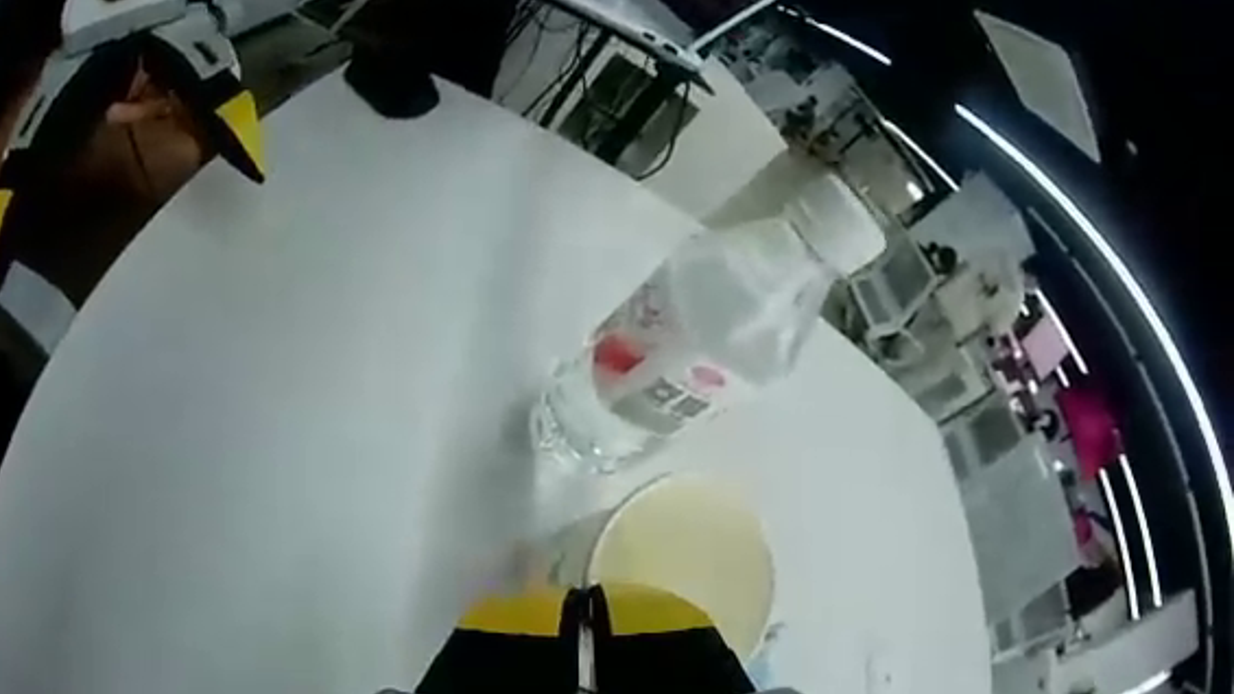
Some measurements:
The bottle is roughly 5.7 centimetres across.
